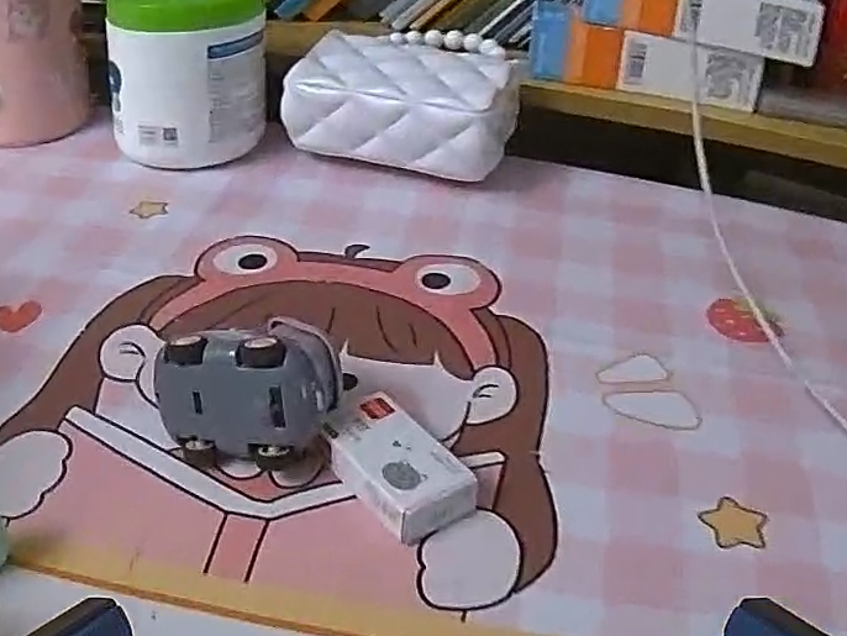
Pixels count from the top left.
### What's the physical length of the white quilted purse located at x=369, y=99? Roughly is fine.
13 cm

